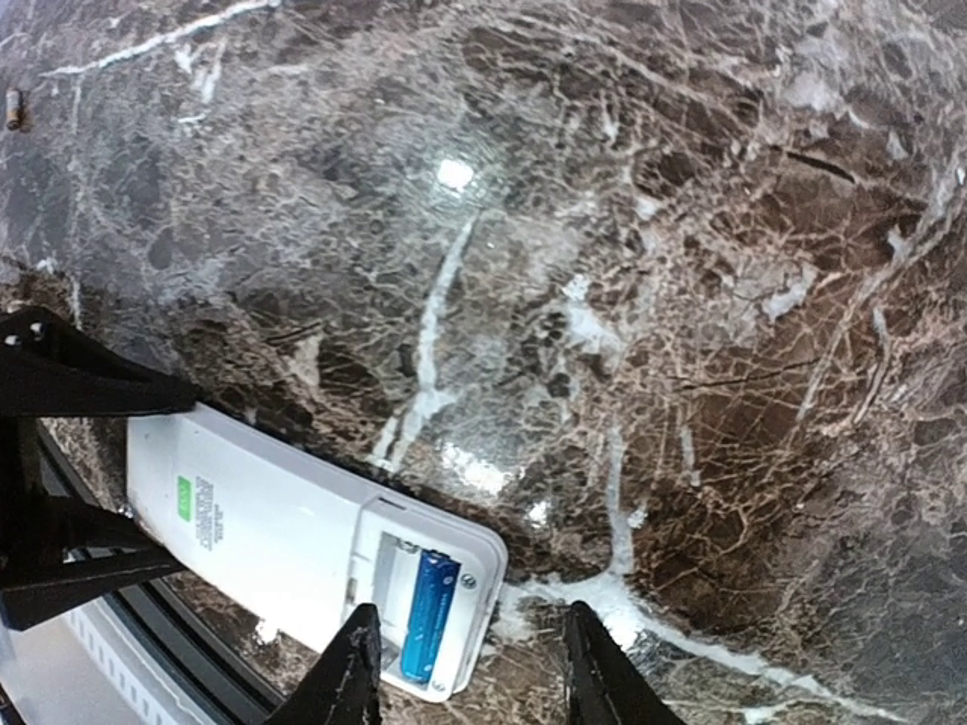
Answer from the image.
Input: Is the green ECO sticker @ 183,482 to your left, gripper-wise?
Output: yes
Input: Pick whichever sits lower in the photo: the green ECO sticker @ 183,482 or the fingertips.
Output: the fingertips
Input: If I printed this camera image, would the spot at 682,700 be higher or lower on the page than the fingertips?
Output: lower
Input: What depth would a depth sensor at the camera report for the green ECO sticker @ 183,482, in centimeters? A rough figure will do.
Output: 14
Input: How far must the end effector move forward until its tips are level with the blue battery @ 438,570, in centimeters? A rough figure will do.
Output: 2
